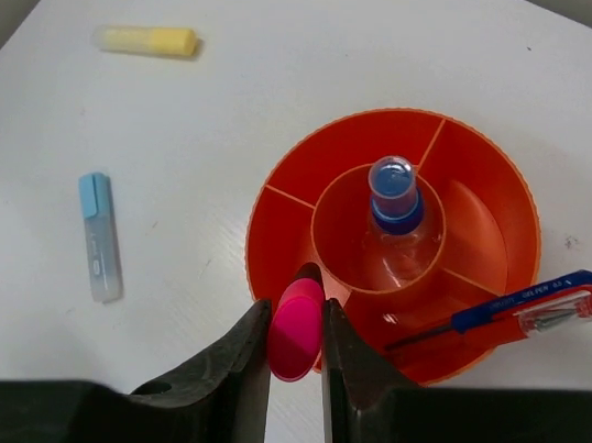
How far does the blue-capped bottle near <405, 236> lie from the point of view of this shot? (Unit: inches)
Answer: approximately 7.6 inches
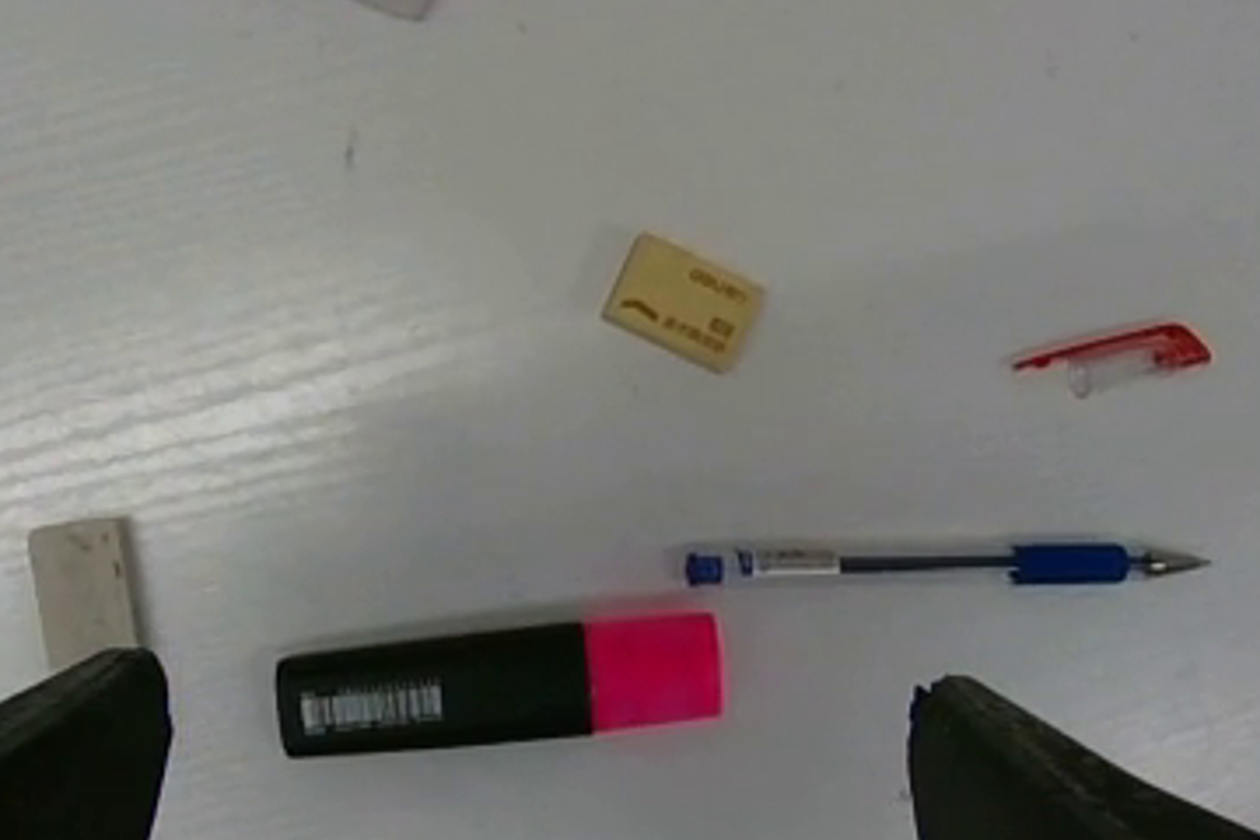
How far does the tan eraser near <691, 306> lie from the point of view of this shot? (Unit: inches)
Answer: approximately 12.8 inches
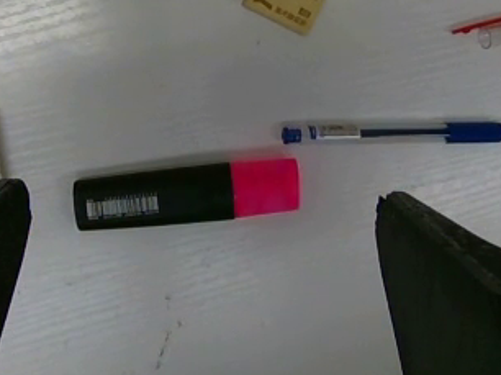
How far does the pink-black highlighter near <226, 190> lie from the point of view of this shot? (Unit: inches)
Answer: approximately 11.7 inches
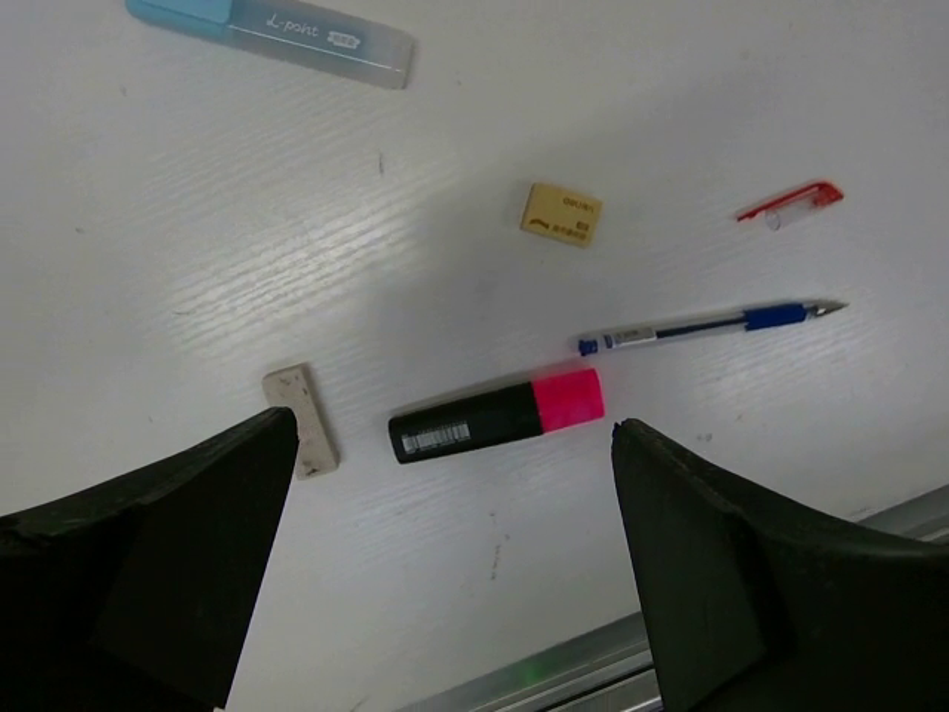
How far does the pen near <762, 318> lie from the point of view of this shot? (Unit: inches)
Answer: approximately 11.3 inches
